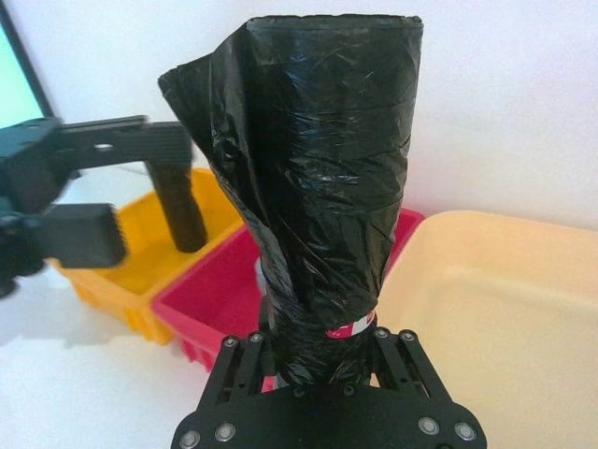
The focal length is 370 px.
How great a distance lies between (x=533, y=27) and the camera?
31.2 cm

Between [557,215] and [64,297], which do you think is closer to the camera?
[557,215]

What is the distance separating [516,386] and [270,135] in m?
0.329

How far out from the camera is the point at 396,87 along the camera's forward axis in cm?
8.7

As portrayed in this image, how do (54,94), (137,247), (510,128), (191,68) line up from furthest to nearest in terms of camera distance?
(54,94), (137,247), (510,128), (191,68)

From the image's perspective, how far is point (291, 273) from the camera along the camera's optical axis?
112mm

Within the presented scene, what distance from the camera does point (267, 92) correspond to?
84 mm

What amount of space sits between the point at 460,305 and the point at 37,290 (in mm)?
493

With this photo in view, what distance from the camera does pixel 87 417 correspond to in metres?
0.316

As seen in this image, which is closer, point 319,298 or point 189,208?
point 319,298

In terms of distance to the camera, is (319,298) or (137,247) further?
(137,247)

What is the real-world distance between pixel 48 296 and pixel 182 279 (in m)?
0.217

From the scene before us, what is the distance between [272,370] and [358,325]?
41mm

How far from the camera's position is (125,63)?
617 millimetres

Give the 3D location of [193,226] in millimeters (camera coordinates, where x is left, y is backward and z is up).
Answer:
(135, -465, -2)

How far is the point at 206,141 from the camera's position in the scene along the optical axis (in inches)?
3.73

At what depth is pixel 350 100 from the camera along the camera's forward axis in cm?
8.3

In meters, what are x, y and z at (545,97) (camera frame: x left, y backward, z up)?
(-0.224, -0.333, 0.116)

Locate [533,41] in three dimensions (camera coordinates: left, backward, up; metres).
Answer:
(-0.203, -0.317, 0.160)

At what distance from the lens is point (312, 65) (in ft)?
0.255

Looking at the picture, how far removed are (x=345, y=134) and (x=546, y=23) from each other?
33.0 cm

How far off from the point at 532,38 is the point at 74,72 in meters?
0.774

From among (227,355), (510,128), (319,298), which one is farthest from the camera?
(510,128)
